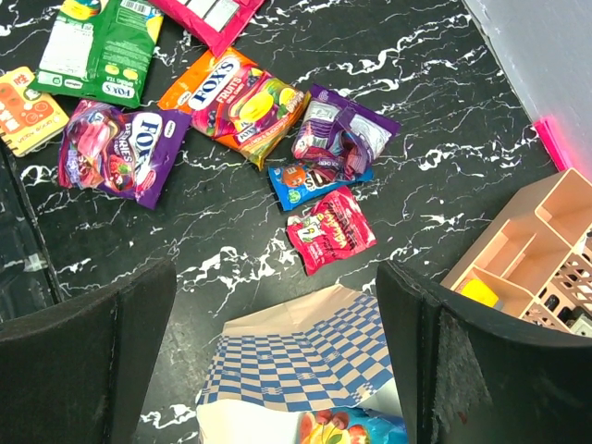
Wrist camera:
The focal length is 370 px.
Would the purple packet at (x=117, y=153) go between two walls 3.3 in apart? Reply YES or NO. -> NO.
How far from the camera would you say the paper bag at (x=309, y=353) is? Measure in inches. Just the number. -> 10.7
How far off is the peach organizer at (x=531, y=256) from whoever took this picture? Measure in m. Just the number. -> 0.469
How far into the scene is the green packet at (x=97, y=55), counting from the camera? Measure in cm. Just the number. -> 47.8
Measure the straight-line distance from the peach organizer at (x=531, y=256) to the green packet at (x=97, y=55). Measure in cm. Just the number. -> 62.9
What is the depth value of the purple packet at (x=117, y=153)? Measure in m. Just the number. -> 0.445
